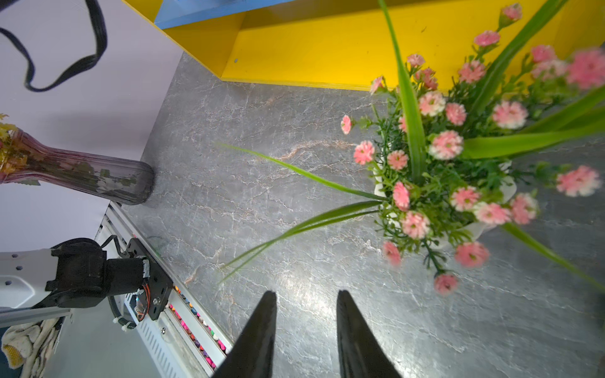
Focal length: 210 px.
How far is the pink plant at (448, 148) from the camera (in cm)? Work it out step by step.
True size ~ 1.1 cm
Endpoints: (436, 136), (456, 155)
Size in pixels = sqrt((456 - 436)**2 + (155 - 136)**2) = 28 px
Depth = focal length * true size / size in pixels = 210 * 1.1 / 28 = 8.3 cm
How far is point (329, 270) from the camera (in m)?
0.254
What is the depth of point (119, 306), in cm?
43.5
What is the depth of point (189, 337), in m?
0.343
